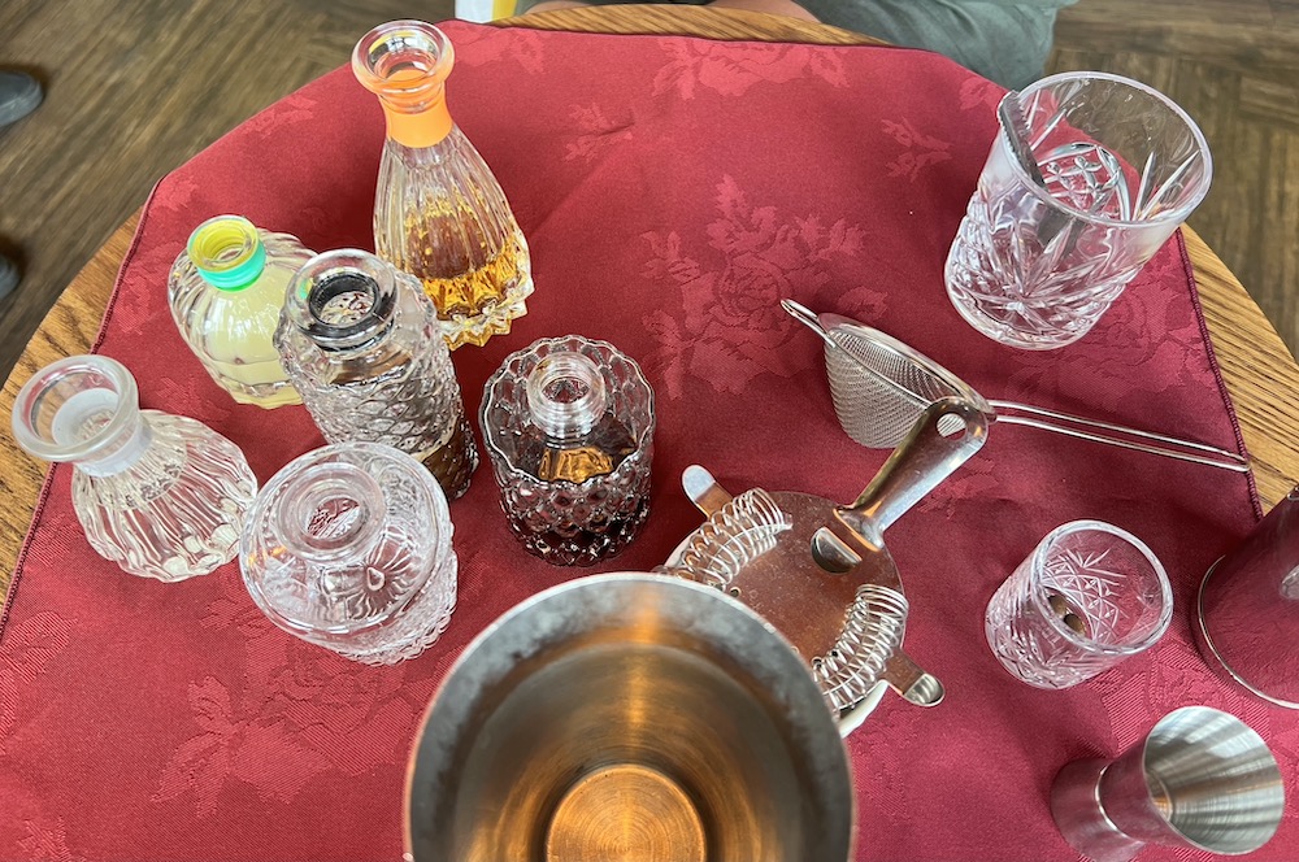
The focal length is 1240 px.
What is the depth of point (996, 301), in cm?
44.4
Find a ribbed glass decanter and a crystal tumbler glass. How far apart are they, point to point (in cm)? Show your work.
Ribbed glass decanter: pixel (441, 190), depth ≈ 41.7 cm
Crystal tumbler glass: pixel (1073, 207), depth ≈ 43.8 cm
Gap in the image plane ≈ 22.1 cm
Depth gap = 43.8 - 41.7 = 2.1 cm
Straight-line distance = √(gap in the image plane² + depth gap²) = √(22.1² + 2.1²) = 22.2 cm
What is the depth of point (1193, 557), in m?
0.407
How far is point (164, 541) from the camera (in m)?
0.392
